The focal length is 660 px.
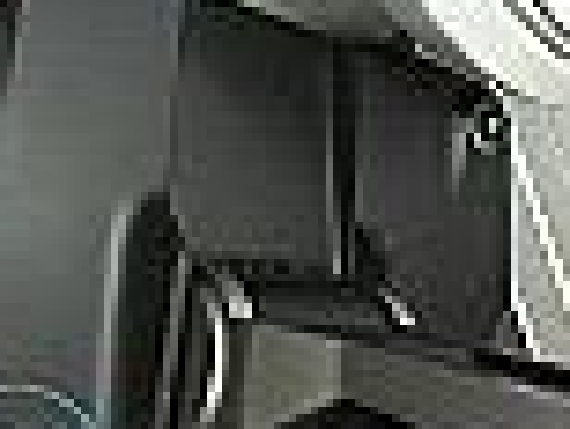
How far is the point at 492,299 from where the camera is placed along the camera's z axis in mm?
787

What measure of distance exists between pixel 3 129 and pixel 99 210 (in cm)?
9.2

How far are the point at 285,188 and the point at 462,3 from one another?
24.1 cm

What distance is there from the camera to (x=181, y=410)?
19.69 inches

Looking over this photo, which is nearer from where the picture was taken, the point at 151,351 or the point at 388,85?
the point at 151,351

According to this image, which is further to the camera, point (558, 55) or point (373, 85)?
point (373, 85)

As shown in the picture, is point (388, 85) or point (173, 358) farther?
point (388, 85)

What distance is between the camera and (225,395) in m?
0.48

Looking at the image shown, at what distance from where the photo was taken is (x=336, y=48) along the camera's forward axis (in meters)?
0.69

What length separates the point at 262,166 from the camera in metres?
0.65

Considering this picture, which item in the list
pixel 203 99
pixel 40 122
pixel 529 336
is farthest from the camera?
pixel 529 336

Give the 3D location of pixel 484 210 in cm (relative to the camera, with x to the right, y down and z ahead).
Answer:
(23.6, -0.4, 78.3)

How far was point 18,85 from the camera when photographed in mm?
496

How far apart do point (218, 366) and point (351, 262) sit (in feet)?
0.76

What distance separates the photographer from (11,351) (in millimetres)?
469

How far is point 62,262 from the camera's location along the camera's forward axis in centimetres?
49.8

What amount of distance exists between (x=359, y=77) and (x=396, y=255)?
0.622ft

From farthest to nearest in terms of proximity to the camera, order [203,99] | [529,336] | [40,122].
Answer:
[529,336] > [203,99] > [40,122]

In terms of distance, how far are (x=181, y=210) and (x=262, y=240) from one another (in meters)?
0.09

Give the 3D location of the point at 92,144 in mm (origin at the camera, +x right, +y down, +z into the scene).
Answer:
(-151, -55, 523)

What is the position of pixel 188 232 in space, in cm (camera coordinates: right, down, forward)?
(-8.6, 1.7, 59.8)

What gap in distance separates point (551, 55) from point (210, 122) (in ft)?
0.99

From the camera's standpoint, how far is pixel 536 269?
1.16 meters
